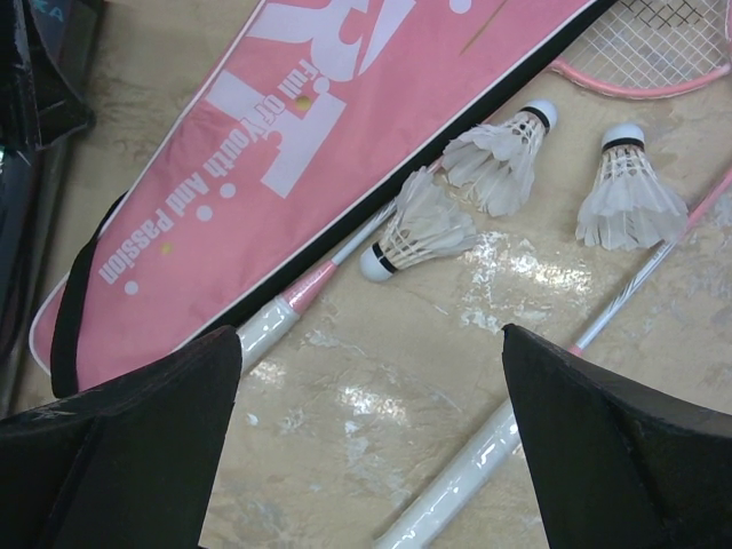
Distance from the fingertips to the white shuttlecock at (631,212): 213 millimeters.
Lining my fingers up with the white racket handle at (463,477) takes a sideways move of 63 millimeters right.
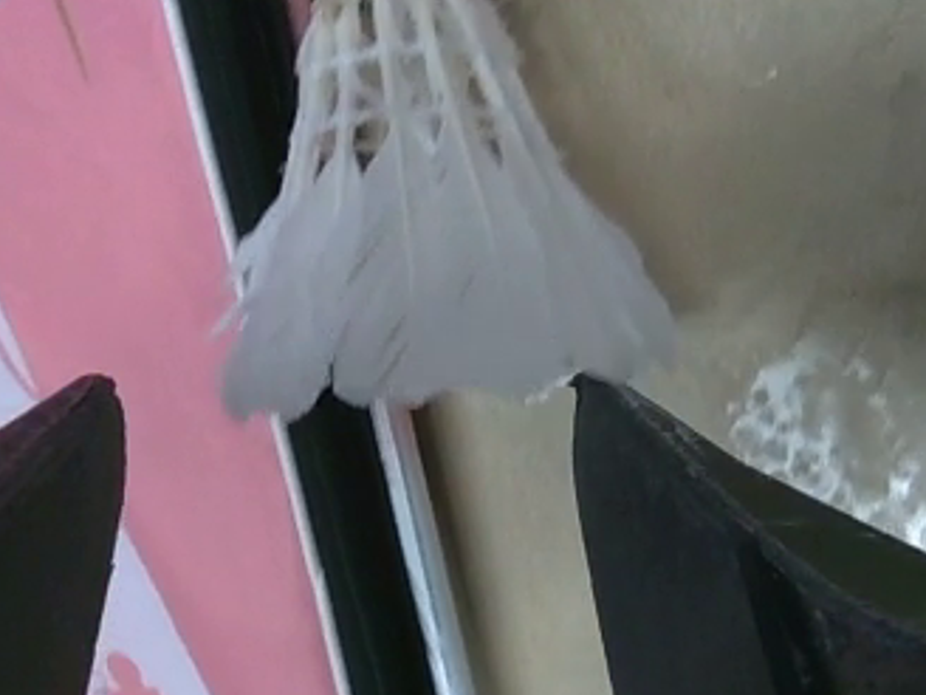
Distance from the fingertips to the white racket handle: 62 millimeters.
Lining my fingers up with the white shuttlecock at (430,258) takes a sideways move of 11 millimeters right.
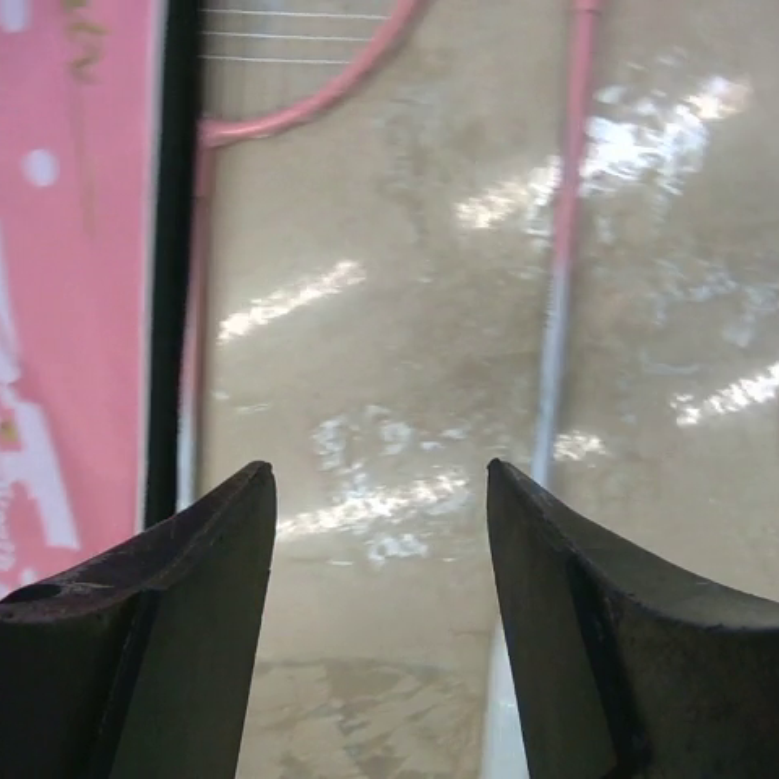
Distance from the fingertips to the pink cover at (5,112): 248 millimeters.
